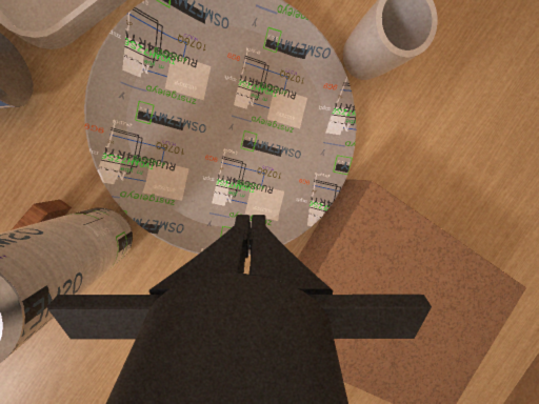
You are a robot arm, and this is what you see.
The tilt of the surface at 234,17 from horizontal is 31°.
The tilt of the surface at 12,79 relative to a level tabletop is 90°.
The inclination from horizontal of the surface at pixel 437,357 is 0°.
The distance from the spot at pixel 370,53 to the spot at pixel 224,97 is 5.1 inches.
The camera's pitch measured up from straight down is 13°.
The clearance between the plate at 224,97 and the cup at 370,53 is 0.5 inches.
